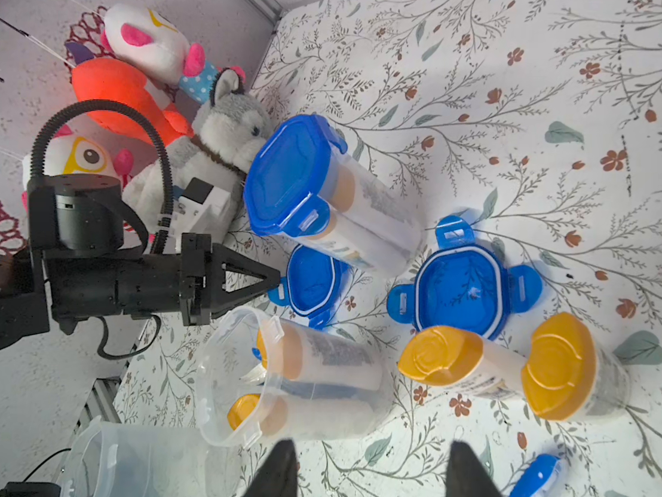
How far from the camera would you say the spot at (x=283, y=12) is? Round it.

31 in

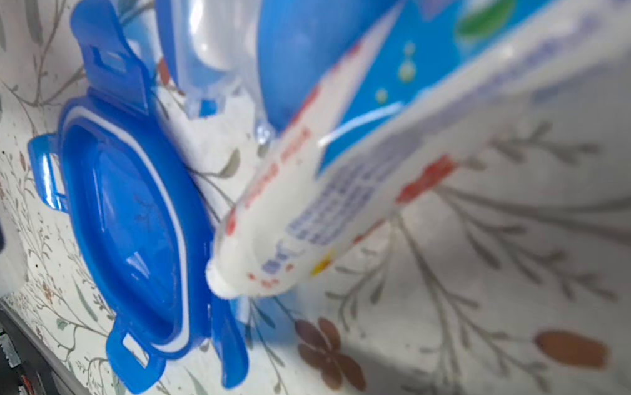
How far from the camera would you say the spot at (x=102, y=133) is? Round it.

4 in

